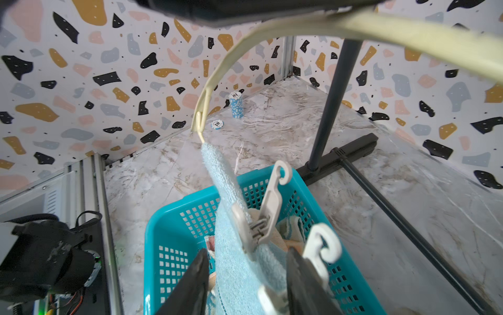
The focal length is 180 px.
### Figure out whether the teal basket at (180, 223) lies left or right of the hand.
left

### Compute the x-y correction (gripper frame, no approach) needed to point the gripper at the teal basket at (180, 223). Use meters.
0.119 left; 0.148 down

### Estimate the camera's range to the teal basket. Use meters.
0.308

